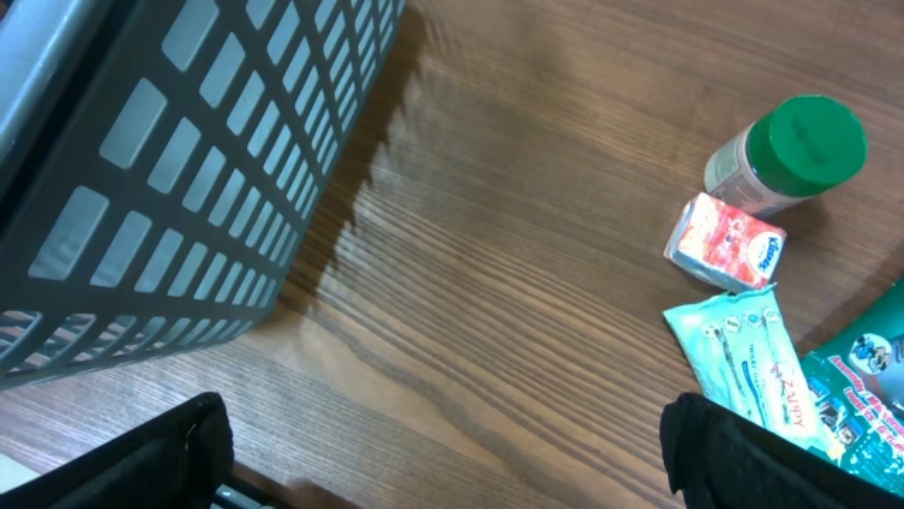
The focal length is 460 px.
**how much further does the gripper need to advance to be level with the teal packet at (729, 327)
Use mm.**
203

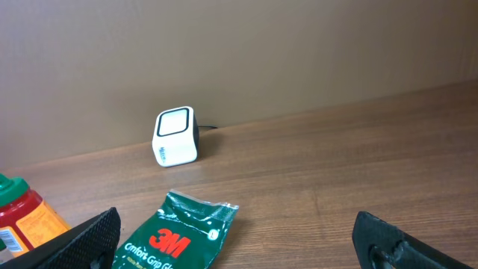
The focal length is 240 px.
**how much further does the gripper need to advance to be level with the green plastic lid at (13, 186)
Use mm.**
122

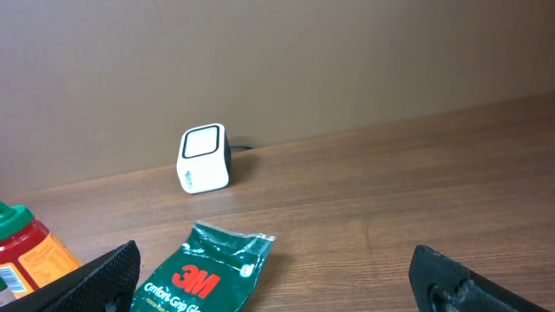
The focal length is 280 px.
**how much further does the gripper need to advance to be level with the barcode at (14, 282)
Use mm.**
97

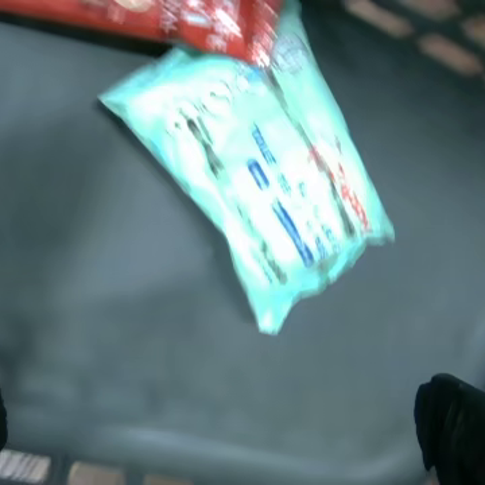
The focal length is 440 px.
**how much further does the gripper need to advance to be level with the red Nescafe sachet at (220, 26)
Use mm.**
95

